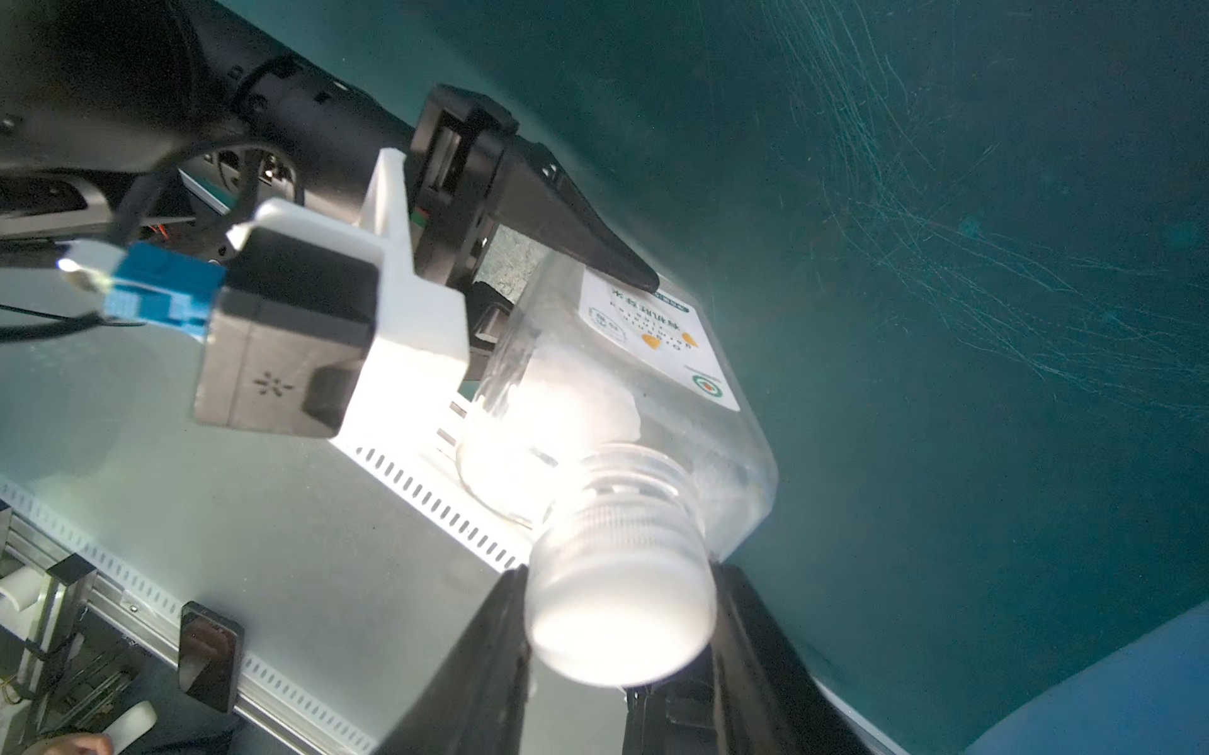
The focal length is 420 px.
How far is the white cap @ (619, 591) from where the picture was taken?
I'd estimate 0.076 m.
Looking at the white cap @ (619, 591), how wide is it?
I'd say 0.036 m.
